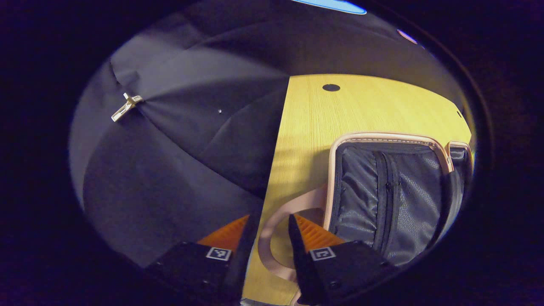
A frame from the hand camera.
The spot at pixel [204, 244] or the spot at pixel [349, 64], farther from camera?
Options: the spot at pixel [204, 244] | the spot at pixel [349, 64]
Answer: the spot at pixel [349, 64]
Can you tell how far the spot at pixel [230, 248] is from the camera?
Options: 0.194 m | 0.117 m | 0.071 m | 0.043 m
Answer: 0.071 m
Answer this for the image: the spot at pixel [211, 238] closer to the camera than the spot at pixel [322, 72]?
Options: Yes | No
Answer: Yes
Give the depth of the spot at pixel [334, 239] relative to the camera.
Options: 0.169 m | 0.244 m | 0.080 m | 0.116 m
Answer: 0.080 m
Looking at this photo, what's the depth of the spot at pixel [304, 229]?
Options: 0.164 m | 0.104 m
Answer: 0.104 m
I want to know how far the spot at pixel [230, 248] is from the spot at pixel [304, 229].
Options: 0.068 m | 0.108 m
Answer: 0.068 m
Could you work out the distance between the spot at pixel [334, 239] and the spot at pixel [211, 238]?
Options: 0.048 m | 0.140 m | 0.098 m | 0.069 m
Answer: 0.098 m
